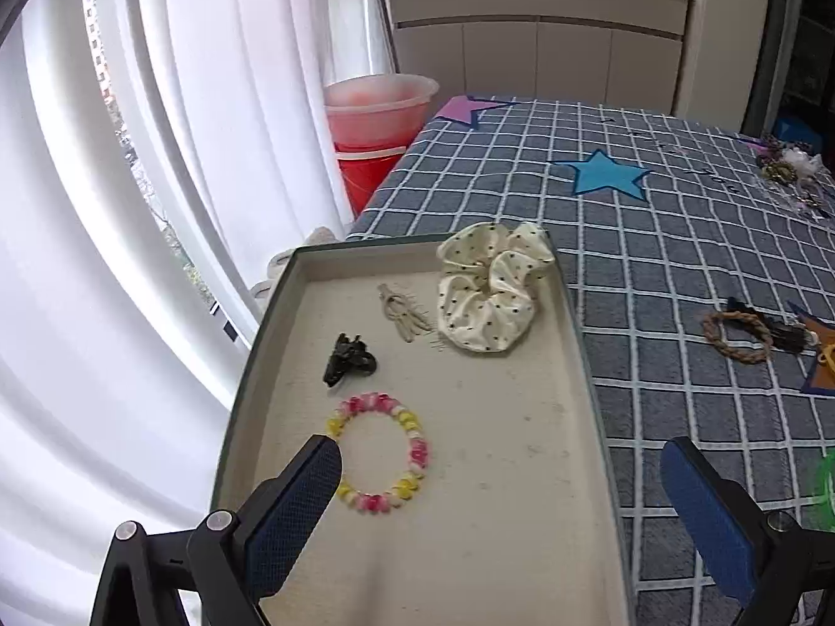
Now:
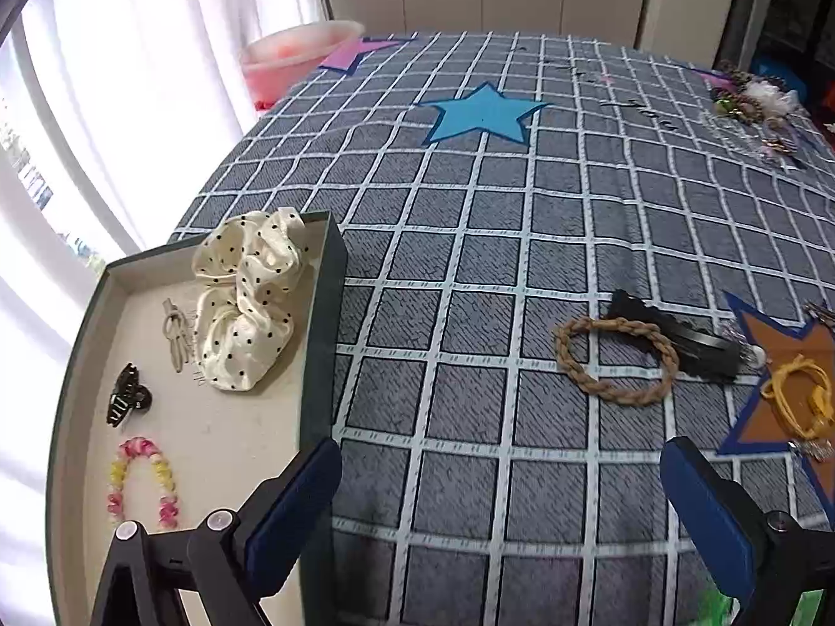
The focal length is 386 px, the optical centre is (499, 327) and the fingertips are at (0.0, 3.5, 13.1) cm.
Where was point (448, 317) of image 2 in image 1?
[635, 310]
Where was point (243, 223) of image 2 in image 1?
[493, 228]
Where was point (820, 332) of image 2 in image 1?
out of view
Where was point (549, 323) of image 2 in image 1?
[694, 315]
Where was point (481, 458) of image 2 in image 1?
[676, 392]
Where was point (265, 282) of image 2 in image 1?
[535, 268]
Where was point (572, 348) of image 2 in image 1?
[712, 329]
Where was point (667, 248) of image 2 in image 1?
[750, 274]
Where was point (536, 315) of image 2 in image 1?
[686, 310]
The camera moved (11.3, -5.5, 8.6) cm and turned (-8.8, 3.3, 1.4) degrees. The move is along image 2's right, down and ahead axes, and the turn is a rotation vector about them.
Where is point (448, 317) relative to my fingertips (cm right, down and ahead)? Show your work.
Same point in image 1: (635, 310)
Lens distortion: small
With the camera's turn undone = (635, 310) rotated by (8.8, -3.3, -1.4) degrees = (612, 248)
Parallax in x = 612 - 448 = 164 px
Pixels from centre = 612 - 499 = 113 px
Depth = (focal length * move right - pixels from centre * move ahead) / parallax = (386 * 11.3 - 113 * 8.6) / 164 = (4361.8 - 971.8) / 164 = 3390 / 164 = 20.7 cm
Right of the camera = (x - centre x) * depth / focal length = (448 - 499) * 20.7 / 386 = -2.7 cm
Down from the camera = (y - centre y) * depth / focal length = (317 - 327) * 20.7 / 386 = -0.5 cm
Offset = (right, down, depth) - fingertips = (-2.7, -0.5, 20.7) - (0.0, 3.5, 13.1) = (-2.7, -4.0, 7.6) cm
Would the fingertips close on that exact spot? no
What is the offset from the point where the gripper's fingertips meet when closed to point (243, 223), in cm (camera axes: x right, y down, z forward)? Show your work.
Same point in image 1: (493, 228)
Lens distortion: too large to triangulate
Depth ~ 16.6 cm
Right of the camera ~ -13.5 cm
Down from the camera ~ -5.5 cm
Offset = (right, down, depth) - fingertips = (-13.5, -5.5, 16.6) - (0.0, 3.5, 13.1) = (-13.5, -9.0, 3.5) cm
Would the fingertips close on that exact spot? no
